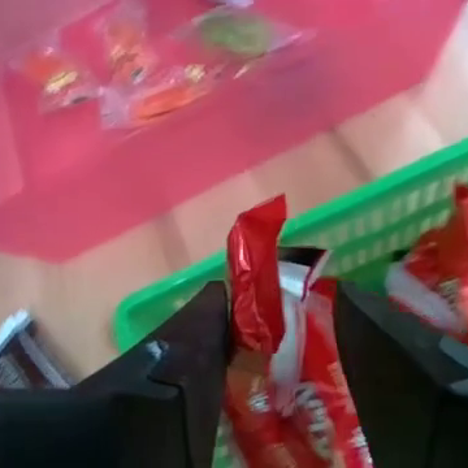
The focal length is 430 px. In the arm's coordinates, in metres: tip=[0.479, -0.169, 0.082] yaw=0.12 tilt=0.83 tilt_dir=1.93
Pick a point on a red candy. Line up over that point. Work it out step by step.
Red candy: pixel (256, 281)
Where the gripper would land: (292, 303)
Gap right in the image ≈ -0.007 m
Gap up in the image ≈ 0.003 m
Image right, in the arm's axes = (cos(yaw), sin(yaw)) = (cos(0.12), sin(0.12)) = (0.993, 0.120)
Image up, in the arm's axes = (-sin(yaw), cos(yaw)) = (-0.120, 0.993)
Move = gap right × image right + gap up × image up = -0.007 × (0.993, 0.120) + 0.003 × (-0.120, 0.993) = (-0.007, 0.002) m
New position = tip + move = (0.479, -0.169) + (-0.007, 0.002) = (0.472, -0.167) m
Length of the move = √((-0.007)² + 0.002²) = 0.007 m
Lined up before moving (within 0.02 m)? 0.007 < 0.02, so yes
